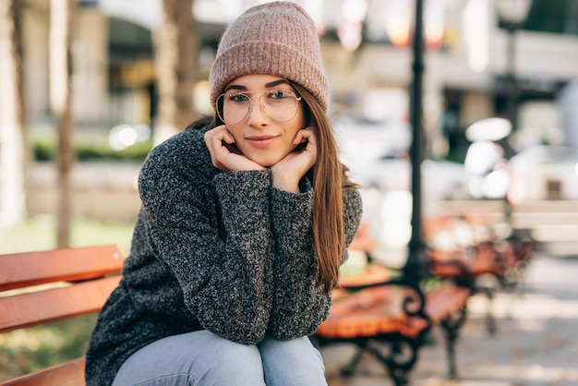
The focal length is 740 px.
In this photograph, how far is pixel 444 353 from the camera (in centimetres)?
563

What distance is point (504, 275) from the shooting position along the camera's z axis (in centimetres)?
696

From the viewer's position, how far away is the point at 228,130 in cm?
242

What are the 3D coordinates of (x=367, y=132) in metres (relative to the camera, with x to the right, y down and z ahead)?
(2.00, -1.55, 19.06)

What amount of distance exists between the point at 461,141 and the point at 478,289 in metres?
26.9

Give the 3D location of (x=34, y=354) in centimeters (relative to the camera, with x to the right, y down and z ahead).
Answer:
(-166, 105, 483)

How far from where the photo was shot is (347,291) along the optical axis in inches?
163

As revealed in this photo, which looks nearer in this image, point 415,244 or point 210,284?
point 210,284

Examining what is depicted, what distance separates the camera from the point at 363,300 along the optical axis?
15.7ft

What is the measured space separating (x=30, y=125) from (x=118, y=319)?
18.5 meters

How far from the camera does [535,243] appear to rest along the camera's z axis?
7.97 m

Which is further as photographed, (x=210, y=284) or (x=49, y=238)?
(x=49, y=238)

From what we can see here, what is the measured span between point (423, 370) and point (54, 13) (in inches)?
182

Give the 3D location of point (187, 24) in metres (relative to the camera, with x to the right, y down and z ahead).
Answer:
(-1.13, -1.88, 8.27)

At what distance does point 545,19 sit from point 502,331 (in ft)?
97.9

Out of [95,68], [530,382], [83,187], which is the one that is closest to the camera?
[530,382]

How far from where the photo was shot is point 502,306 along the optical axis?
7.73 meters

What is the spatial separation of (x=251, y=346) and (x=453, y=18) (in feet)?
90.6

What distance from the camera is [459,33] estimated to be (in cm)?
2798

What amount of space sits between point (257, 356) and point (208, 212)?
1.55 feet

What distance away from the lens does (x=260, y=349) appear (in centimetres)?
229

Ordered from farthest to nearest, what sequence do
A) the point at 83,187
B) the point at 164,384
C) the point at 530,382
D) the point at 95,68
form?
the point at 95,68, the point at 83,187, the point at 530,382, the point at 164,384

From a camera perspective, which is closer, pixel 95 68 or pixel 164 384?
pixel 164 384
